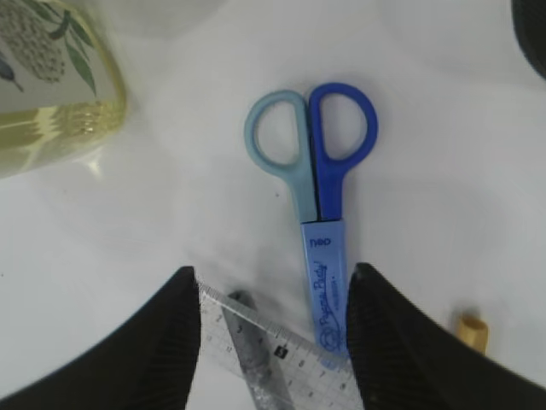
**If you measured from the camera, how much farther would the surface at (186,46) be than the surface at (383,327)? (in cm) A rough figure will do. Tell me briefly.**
Just about 9 cm.

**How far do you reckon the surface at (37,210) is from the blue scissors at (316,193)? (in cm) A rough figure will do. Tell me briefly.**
Roughly 13 cm in a straight line.

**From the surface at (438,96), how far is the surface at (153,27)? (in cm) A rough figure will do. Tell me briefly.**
Roughly 12 cm.

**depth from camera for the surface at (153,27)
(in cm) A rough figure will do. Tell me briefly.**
Maybe 17 cm.

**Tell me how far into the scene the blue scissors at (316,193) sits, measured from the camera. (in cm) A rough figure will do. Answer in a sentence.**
The camera is 18 cm from the blue scissors at (316,193).

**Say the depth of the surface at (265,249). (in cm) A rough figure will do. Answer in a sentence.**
It's roughly 19 cm from the lens.

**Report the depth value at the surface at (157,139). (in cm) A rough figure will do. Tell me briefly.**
Roughly 18 cm from the viewpoint.

